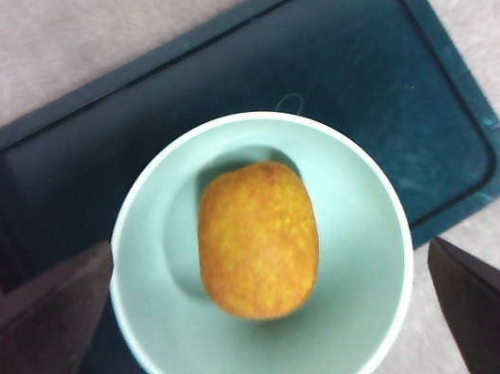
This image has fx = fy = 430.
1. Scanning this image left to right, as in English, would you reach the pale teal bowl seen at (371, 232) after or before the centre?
after
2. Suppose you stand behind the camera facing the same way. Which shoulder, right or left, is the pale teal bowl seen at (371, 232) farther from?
left
